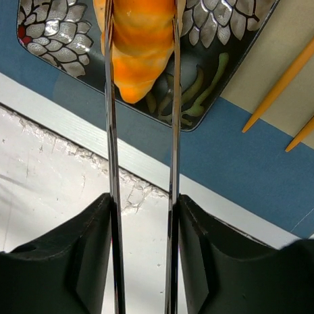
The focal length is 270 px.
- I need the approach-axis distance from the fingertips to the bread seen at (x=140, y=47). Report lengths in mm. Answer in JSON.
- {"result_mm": 104}
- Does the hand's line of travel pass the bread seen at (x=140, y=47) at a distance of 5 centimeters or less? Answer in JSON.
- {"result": true}
